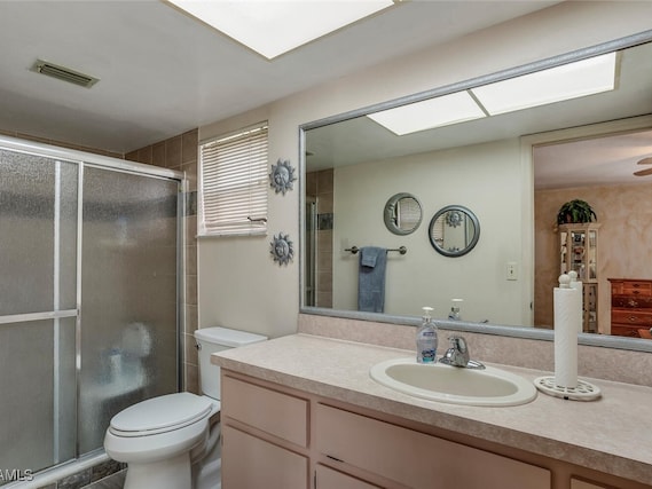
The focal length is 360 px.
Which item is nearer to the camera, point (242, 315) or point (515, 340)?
point (515, 340)

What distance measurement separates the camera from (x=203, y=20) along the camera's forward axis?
50.4 inches

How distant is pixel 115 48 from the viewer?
1478 millimetres

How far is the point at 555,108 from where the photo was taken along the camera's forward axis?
1.28 m

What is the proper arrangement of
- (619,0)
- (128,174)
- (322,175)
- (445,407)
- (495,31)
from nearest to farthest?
(445,407) < (619,0) < (495,31) < (322,175) < (128,174)

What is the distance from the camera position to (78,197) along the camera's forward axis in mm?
1981

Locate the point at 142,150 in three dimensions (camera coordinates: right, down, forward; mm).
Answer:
(-1492, -764, 2911)

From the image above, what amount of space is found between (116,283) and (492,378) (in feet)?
6.74

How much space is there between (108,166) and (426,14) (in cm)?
188

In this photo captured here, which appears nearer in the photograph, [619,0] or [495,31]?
[619,0]

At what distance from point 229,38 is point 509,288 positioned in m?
1.42

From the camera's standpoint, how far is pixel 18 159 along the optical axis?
5.80 feet

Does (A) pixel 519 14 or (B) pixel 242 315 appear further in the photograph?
(B) pixel 242 315

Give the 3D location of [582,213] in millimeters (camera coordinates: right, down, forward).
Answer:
(845, -102, 1202)

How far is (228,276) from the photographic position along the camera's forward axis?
225 centimetres

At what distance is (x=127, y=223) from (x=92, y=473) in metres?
1.41

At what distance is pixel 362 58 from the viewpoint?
157 cm

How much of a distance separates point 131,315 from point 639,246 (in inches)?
97.3

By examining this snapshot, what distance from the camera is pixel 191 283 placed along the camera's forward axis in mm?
2488

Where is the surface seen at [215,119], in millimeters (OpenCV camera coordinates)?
(-711, -806, 2318)

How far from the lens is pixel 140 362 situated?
7.46 feet

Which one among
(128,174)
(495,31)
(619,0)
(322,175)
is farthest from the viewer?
(128,174)

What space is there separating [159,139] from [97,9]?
1549mm
